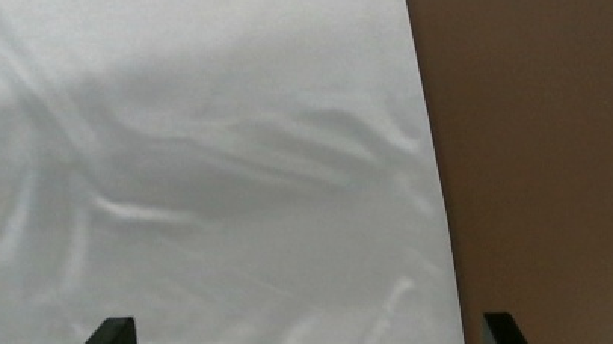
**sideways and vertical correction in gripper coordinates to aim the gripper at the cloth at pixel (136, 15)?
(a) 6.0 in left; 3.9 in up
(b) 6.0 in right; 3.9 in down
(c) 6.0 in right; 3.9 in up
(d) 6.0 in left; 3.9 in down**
a

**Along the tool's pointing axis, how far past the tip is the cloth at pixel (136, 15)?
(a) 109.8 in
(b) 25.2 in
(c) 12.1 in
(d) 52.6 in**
c

